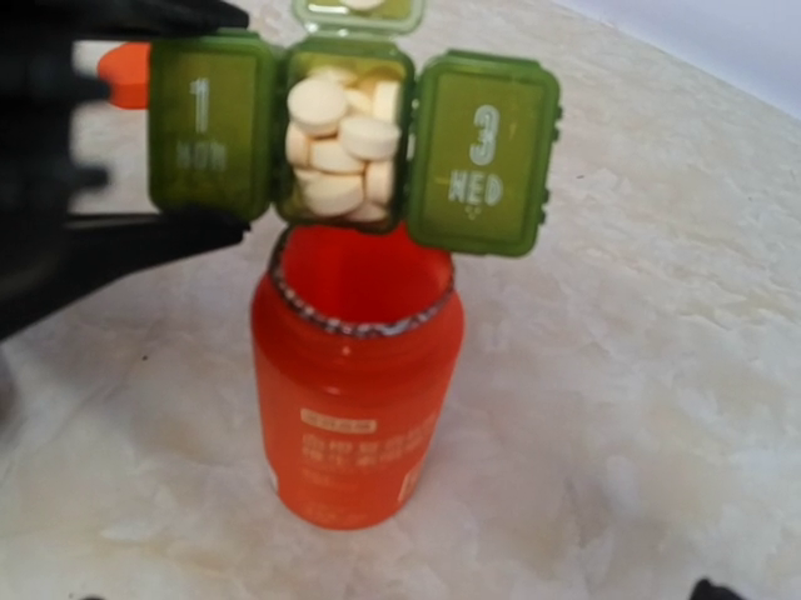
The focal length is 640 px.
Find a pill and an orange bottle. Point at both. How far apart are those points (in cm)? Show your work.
Pill: at (318, 103), depth ≈ 12.6 cm
Orange bottle: at (359, 315), depth ≈ 13.6 cm
Gap in the image plane ≈ 4.4 cm
Depth gap = 13.6 - 12.6 = 1.0 cm
Straight-line distance = √(gap in the image plane² + depth gap²) = √(4.4² + 1.0²) = 4.5 cm
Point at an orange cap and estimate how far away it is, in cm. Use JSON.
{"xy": [123, 68], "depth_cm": 33.5}
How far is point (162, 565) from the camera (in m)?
0.189
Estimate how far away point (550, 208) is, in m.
0.323
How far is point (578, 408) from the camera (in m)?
0.246
